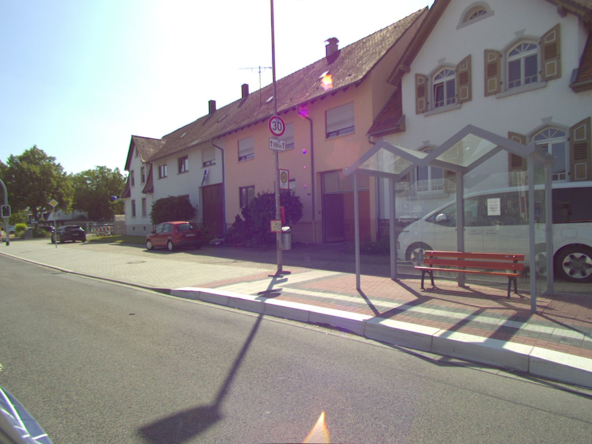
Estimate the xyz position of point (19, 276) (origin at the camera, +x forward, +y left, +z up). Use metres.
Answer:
(12.27, 9.06, -1.74)

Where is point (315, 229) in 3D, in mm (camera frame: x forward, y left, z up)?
(17795, -942, -355)

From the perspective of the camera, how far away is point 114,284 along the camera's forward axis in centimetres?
1012

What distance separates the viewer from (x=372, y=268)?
10323 millimetres

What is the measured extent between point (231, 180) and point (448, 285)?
1812 centimetres

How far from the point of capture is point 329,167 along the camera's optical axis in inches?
669

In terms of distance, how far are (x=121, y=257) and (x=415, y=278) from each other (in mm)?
14496

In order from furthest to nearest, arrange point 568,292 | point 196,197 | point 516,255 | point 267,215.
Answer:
point 196,197 → point 267,215 → point 516,255 → point 568,292

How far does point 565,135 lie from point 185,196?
2481 centimetres

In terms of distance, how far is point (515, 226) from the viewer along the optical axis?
789 cm

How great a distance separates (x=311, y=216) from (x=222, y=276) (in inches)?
341

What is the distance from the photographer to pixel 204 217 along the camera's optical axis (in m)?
27.4

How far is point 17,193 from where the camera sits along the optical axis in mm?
49449

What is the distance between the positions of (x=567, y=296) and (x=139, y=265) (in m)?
13.3

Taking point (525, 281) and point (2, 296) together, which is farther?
point (2, 296)

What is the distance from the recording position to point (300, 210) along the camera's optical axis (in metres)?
16.8

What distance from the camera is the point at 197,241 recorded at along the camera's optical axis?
18.7 meters

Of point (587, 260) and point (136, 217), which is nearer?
point (587, 260)

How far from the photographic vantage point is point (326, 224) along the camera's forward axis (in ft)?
59.1

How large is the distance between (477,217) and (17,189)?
192 feet

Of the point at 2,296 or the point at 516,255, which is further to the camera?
the point at 2,296

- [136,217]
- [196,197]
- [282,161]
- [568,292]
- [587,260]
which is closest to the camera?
[568,292]

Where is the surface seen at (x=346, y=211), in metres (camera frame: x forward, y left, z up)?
(19.07, -2.61, 0.51)
